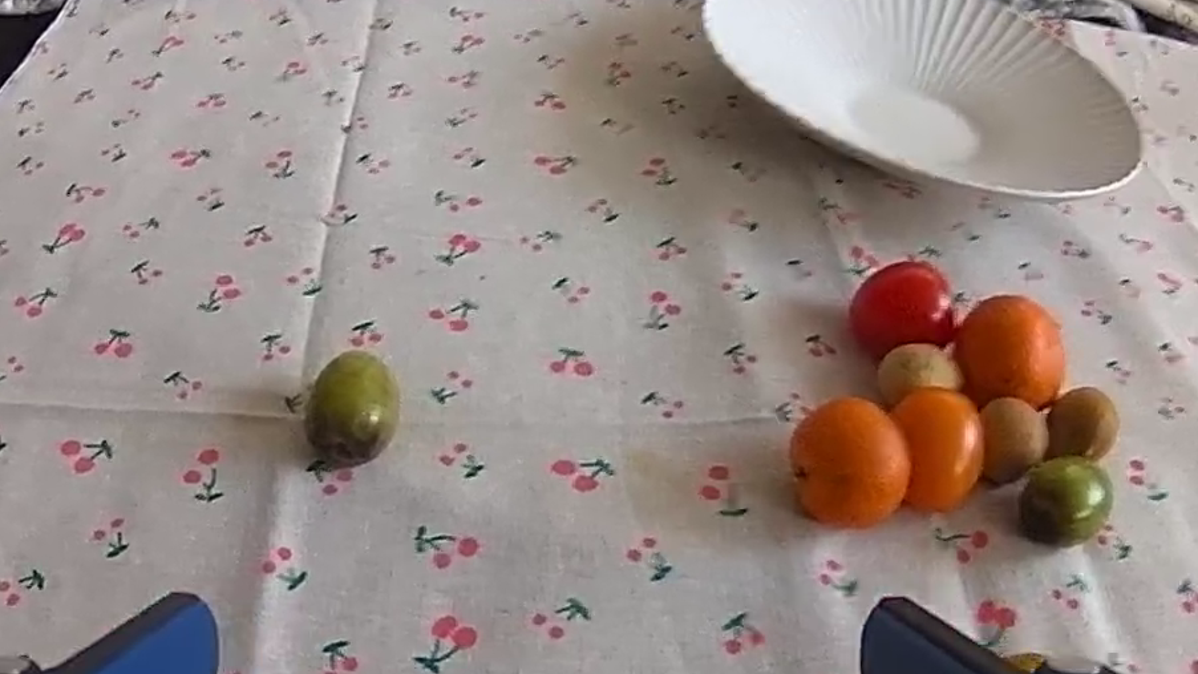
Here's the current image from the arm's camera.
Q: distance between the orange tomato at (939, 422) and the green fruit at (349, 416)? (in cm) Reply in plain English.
In the real scene, the orange tomato at (939, 422) and the green fruit at (349, 416) are separated by 17.2 centimetres, point to point.
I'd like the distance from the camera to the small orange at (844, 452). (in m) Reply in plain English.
The distance from the camera to the small orange at (844, 452) is 0.263 metres.
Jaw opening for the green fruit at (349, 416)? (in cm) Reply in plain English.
To grasp the green fruit at (349, 416), the gripper must open about 2.7 centimetres.
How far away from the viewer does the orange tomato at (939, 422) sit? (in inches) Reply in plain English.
The estimated depth of the orange tomato at (939, 422) from the camera is 10.9 inches.
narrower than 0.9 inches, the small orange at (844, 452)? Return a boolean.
False
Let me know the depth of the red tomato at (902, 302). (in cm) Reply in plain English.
The depth of the red tomato at (902, 302) is 31.5 centimetres.
